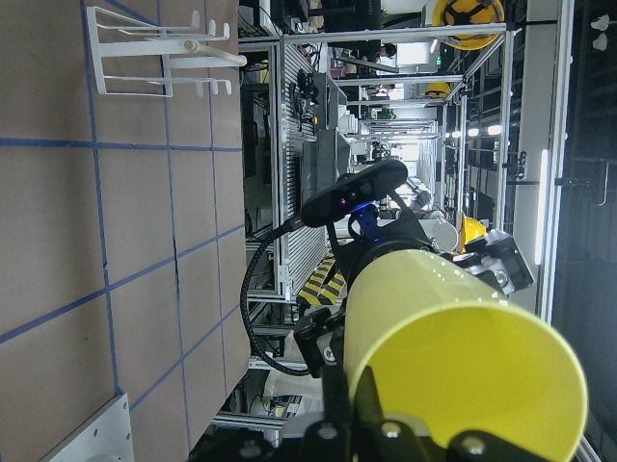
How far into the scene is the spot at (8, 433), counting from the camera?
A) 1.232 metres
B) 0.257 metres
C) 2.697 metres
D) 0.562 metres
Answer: D) 0.562 metres
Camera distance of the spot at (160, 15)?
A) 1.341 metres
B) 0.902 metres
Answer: B) 0.902 metres
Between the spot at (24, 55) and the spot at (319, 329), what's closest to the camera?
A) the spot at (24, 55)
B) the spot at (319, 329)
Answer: B) the spot at (319, 329)
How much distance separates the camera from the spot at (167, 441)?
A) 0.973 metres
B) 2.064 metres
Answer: A) 0.973 metres
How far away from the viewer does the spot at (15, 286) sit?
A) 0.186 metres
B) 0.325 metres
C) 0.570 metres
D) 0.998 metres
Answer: C) 0.570 metres
